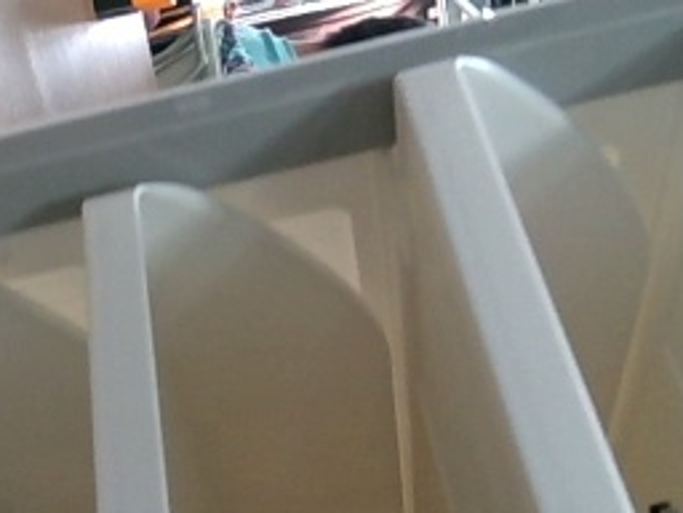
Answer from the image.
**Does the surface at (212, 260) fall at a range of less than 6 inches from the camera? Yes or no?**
No.

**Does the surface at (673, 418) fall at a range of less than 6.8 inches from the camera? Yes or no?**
No.

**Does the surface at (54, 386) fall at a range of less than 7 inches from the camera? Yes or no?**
No.

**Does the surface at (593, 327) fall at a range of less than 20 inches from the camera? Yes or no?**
Yes.

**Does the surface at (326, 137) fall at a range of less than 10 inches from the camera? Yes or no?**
Yes.

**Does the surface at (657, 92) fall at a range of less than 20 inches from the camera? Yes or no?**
Yes.

